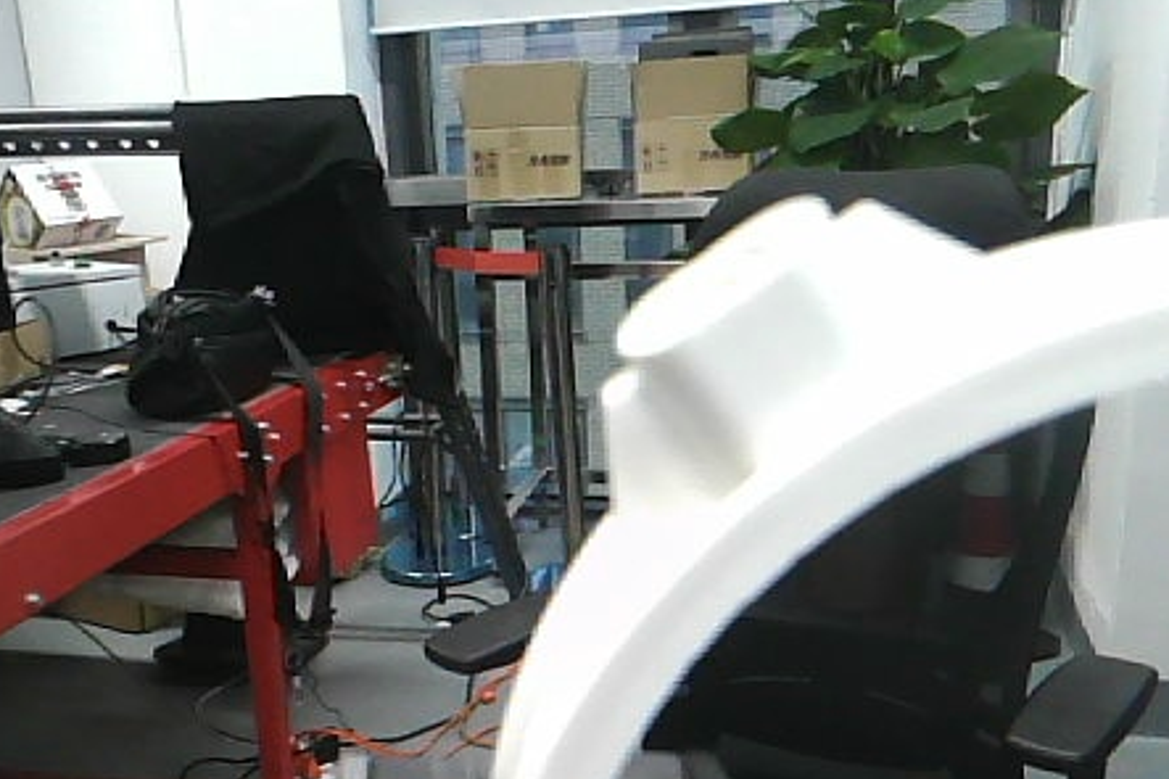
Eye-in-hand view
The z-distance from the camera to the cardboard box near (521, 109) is 285.3 cm.
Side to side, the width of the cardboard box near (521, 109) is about 25.7 cm.
